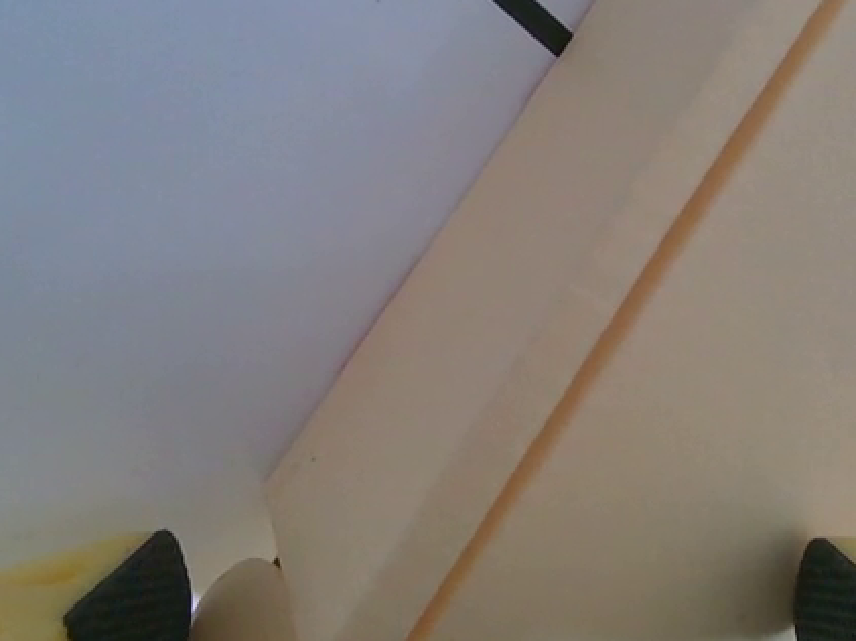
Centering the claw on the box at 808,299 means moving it 1.4 in right and 1.2 in up.
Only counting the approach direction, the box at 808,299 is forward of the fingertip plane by 0.3 in.
